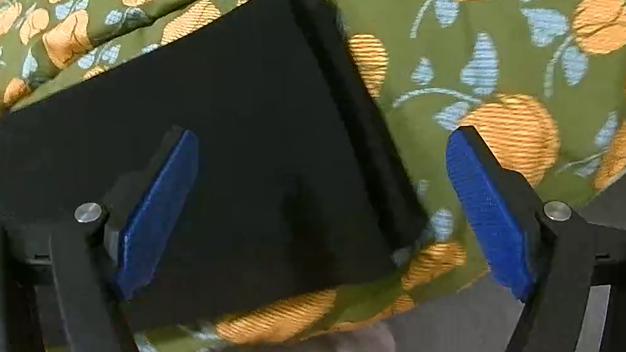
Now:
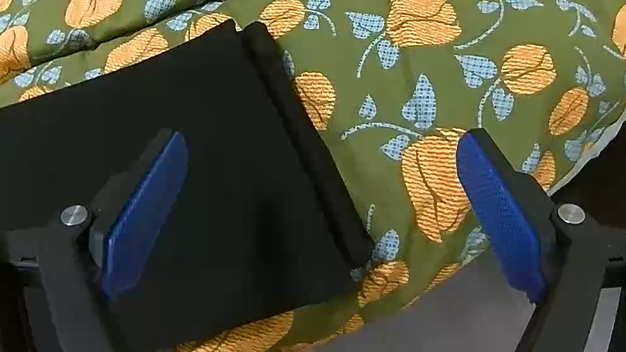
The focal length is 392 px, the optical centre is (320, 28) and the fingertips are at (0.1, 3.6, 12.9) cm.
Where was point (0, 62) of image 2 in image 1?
[63, 46]
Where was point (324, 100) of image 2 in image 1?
[375, 65]
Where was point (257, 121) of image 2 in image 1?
[304, 88]
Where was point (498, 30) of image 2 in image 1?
out of view
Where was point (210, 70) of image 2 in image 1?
[258, 36]
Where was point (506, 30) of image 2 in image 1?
out of view
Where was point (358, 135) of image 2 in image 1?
[411, 102]
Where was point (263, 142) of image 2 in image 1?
[309, 111]
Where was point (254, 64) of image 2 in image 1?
[303, 28]
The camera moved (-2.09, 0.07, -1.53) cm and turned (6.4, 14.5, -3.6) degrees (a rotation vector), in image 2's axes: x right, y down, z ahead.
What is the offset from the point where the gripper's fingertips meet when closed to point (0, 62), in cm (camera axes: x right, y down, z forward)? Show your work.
In image 1: (63, 46)
Lens distortion: too large to triangulate
Estimated depth ≈ 18.3 cm
Right of the camera ≈ -20.0 cm
Down from the camera ≈ 2.1 cm
Offset = (right, down, depth) - fingertips = (-20.0, 2.1, 18.3) - (0.1, 3.6, 12.9) = (-20.1, -1.5, 5.4) cm
If I closed now, would that point be between the fingertips? no
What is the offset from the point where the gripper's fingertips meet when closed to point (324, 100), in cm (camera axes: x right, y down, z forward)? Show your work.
In image 1: (375, 65)
Lens distortion: small
With the camera's turn undone = (375, 65) rotated by (-6.4, -14.5, 3.6) degrees = (271, 110)
Parallax in x = 271 - 324 = -53 px
Pixels from centre = 271 - 320 = -49 px
Depth = (focal length · move right - pixels from centre · move ahead) / parallax = (392 · (-2.09) - (-49) · (-1.53)) / (-53) = (-819.28 - 74.97) / (-53) = -894.25 / (-53) = 16.9 cm
Right of the camera = (x - centre x) · depth / focal length = (324 - 320) · 16.9 / 392 = 0.2 cm
Down from the camera = (y - centre y) · depth / focal length = (100 - 28) · 16.9 / 392 = 3.1 cm
Offset = (right, down, depth) - fingertips = (0.2, 3.1, 16.9) - (0.1, 3.6, 12.9) = (0.1, -0.5, 4.0) cm
If I closed now, would that point be between the fingertips? no
